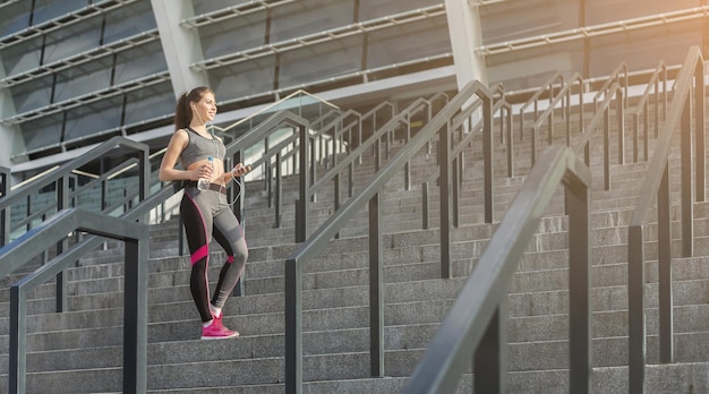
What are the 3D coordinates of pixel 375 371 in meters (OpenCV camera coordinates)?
(0.09, 0.72, 4.76)

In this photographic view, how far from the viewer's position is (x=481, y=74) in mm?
20469

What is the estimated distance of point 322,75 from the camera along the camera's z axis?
73.7 ft

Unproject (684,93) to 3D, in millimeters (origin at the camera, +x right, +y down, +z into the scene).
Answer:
(1557, -489, 5457)

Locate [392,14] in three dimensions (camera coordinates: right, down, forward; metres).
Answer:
(0.70, -3.36, 21.25)

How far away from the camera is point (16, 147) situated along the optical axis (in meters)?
28.2

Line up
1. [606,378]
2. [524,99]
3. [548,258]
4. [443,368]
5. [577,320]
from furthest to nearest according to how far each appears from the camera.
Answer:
[524,99] → [548,258] → [606,378] → [577,320] → [443,368]

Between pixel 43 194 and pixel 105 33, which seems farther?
pixel 105 33

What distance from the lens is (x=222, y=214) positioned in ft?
18.6

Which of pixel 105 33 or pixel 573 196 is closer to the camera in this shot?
pixel 573 196

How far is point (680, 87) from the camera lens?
18.1 feet

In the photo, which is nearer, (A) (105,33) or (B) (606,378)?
(B) (606,378)

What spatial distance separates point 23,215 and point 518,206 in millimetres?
9928

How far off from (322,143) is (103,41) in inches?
502

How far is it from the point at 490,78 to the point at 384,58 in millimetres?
2127

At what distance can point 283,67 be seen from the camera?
2319 cm

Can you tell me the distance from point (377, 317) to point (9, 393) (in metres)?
1.49

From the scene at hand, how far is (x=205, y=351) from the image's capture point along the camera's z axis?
5453 mm

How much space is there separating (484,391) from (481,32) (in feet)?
61.7

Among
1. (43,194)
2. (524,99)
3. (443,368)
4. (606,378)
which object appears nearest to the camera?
(443,368)

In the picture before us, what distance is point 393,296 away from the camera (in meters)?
5.71

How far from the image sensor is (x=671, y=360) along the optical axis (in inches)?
169

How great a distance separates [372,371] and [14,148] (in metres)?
24.9
